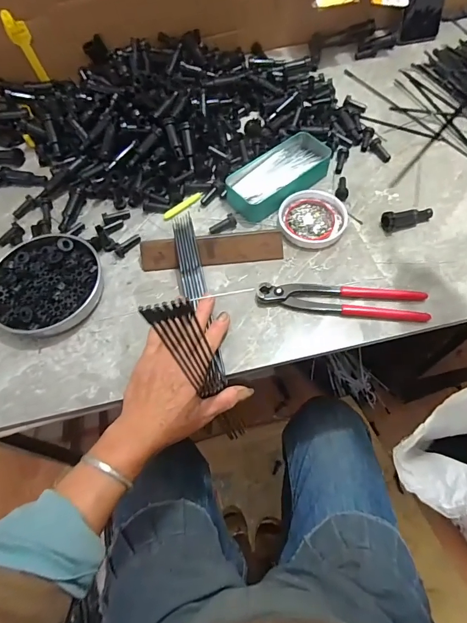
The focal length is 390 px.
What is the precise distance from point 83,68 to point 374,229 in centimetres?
57.3

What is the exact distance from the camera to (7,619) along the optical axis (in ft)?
0.894

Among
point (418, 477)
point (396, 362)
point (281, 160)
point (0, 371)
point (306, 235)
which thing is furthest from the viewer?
point (396, 362)

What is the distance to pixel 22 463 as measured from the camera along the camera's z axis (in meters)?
1.253

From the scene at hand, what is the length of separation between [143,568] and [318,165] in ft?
1.957

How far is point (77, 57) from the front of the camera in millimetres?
684

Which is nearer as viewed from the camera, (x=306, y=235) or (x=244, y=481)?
(x=306, y=235)

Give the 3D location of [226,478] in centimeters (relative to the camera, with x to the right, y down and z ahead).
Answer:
(-2.1, 47.5, 110.2)

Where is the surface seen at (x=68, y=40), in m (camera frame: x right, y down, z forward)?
(-0.281, -0.463, 0.660)

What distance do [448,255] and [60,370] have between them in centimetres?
50.3

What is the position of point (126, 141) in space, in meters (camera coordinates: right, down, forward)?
(-0.161, -0.254, 0.578)

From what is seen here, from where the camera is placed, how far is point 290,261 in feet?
1.646

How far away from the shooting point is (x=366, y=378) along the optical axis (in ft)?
3.685

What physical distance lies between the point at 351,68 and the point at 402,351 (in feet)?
2.391

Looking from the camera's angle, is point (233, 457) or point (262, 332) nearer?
point (262, 332)

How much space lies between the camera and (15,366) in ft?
1.494

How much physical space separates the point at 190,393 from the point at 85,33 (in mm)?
647

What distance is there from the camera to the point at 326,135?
584mm

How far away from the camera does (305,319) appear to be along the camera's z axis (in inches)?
18.19

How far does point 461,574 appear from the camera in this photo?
0.995m

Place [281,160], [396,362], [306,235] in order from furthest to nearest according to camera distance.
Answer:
1. [396,362]
2. [281,160]
3. [306,235]

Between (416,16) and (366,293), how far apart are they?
0.706 metres
